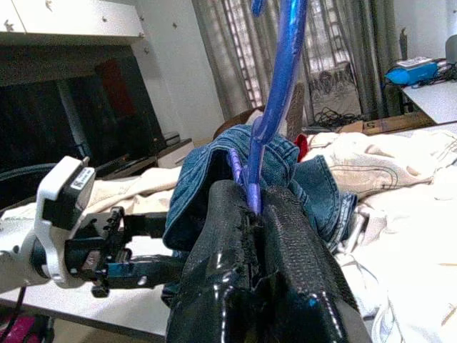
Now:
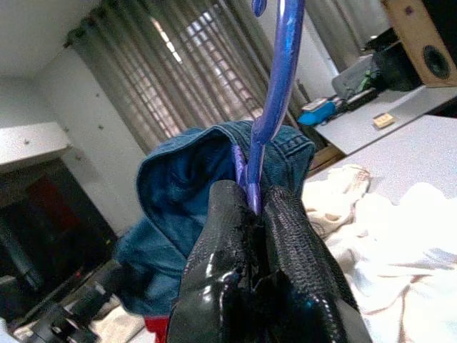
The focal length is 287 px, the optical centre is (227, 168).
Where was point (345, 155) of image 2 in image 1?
[435, 124]
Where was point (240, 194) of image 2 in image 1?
on the gripper
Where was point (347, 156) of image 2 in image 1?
[437, 125]
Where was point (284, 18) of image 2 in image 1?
on the gripper
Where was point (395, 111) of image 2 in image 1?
out of view
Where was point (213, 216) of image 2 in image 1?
on the gripper
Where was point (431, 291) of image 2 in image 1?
out of view
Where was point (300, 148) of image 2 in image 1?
moved
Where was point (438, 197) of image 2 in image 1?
out of view
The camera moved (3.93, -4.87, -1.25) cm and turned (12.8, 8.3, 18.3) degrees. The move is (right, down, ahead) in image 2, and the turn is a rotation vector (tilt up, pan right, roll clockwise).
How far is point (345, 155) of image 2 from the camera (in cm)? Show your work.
Same point in image 1: (435, 124)
Lens distortion: small
Corrected for the turn = (435, 124) rotated by (-12.8, -8.3, -18.3) degrees = (361, 139)
Parallax in x = 361 - 345 = 16 px
Pixels from centre = 361 - 227 = 134 px
Depth = (focal length × move right - pixels from centre × move ahead) / parallax = (287 × 3.93 - 134 × (-1.25)) / 16 = (1127.91 - (-167.5)) / 16 = 1295.41 / 16 = 81.0 cm
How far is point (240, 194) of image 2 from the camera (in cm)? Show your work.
Same point in image 1: it moves with the camera, so can't triangulate
Estimated depth ≈ 8.5 cm
